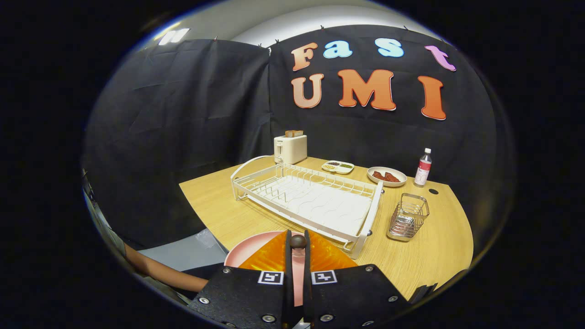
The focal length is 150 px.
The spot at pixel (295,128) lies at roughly 1081 millimeters from the camera.
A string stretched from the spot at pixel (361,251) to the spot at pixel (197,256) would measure 1171 millimeters.
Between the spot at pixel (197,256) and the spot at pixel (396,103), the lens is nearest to the spot at pixel (396,103).
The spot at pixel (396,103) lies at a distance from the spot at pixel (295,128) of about 739 millimeters.
